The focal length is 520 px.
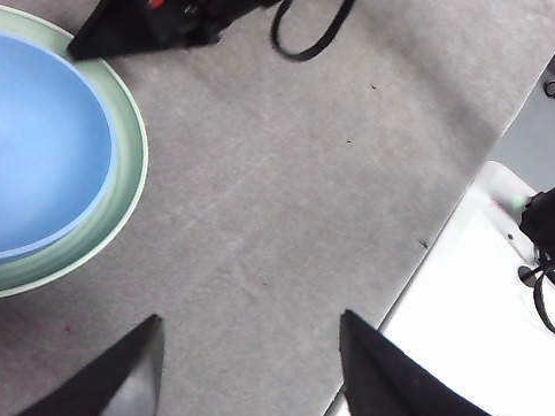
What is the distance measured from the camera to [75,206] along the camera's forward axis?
0.983 ft

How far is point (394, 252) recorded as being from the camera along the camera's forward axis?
0.419 meters

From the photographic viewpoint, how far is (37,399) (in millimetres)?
267

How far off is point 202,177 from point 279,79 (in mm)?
132

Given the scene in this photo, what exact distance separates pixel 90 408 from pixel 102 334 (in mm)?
231

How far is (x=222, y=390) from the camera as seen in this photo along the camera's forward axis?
1.019 ft

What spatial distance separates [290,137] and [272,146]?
2.1 centimetres

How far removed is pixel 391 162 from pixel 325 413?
0.227 metres

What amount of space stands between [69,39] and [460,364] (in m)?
0.357

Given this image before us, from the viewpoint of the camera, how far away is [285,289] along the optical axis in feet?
1.185

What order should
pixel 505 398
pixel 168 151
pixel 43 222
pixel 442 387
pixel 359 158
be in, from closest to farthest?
pixel 442 387 < pixel 43 222 < pixel 168 151 < pixel 505 398 < pixel 359 158

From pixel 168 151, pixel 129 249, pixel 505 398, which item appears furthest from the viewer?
pixel 505 398

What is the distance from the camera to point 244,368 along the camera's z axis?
1.059 feet

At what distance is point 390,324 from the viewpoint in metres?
0.386

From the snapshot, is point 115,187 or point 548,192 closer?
point 115,187

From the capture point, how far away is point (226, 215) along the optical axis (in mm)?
367

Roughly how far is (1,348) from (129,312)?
6.9cm

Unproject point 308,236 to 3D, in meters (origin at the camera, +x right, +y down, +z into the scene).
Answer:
(0.023, 0.021, 0.390)

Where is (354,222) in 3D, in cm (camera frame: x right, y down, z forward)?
(6.1, 1.1, 41.5)

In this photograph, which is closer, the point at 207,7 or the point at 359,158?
the point at 207,7

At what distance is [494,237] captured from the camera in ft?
1.570

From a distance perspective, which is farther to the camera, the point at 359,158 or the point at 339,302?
the point at 359,158

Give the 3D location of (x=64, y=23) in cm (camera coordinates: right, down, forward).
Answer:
(-15.7, -13.7, 38.0)
